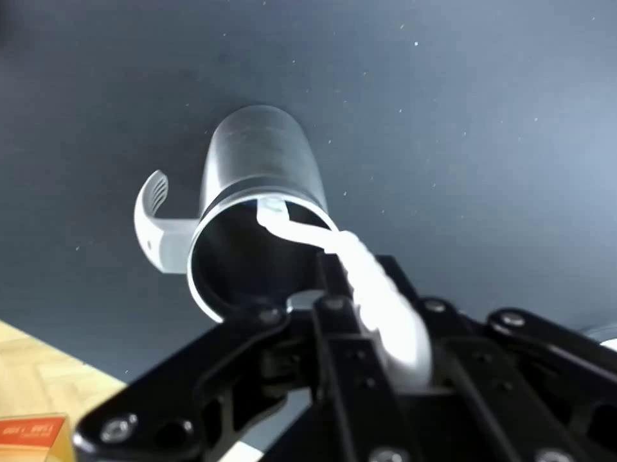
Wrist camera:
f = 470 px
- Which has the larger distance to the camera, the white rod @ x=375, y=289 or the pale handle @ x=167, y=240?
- The pale handle
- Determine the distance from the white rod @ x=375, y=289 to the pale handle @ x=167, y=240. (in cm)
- ~15.8 centimeters
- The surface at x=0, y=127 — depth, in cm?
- ~42.2 centimeters
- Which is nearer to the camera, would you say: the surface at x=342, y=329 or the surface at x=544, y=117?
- The surface at x=342, y=329
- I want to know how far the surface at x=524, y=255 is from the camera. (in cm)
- ~54.9 centimeters
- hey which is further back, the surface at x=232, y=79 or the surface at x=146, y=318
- The surface at x=146, y=318
